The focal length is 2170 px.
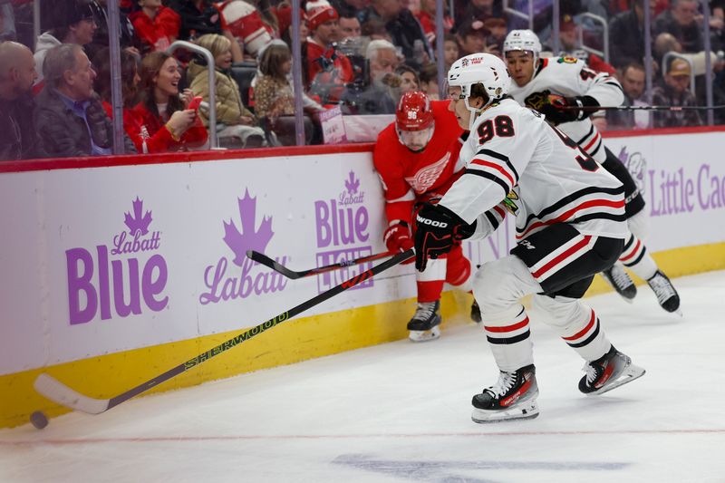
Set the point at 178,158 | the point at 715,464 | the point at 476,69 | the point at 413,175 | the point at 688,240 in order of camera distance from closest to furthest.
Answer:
1. the point at 715,464
2. the point at 476,69
3. the point at 178,158
4. the point at 413,175
5. the point at 688,240

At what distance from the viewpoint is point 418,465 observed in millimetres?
5773

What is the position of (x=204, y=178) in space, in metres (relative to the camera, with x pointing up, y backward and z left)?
(0.24, -8.26, 0.60)

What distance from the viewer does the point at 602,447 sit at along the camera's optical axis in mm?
5922

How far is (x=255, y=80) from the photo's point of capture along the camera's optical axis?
934cm

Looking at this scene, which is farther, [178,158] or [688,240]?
[688,240]

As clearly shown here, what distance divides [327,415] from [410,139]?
2.76 metres

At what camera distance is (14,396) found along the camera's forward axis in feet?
22.7

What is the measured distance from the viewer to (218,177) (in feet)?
27.5

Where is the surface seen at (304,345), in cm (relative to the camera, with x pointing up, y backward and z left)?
(-44, -905, 24)

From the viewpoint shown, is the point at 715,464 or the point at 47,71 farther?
the point at 47,71

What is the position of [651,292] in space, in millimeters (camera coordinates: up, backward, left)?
(-286, -12219, -1627)

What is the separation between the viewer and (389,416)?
22.9 ft

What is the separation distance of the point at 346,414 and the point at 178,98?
1971 millimetres

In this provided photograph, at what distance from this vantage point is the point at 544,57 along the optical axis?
10570 mm

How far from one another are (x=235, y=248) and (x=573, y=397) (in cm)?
177

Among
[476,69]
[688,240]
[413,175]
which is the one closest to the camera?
[476,69]

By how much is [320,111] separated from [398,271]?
0.83 meters

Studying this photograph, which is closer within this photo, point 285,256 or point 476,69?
point 476,69

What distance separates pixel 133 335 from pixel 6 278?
898 millimetres

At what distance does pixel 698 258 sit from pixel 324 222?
4.81 metres

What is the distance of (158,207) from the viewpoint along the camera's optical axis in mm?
7879

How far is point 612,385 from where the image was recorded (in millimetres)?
7164
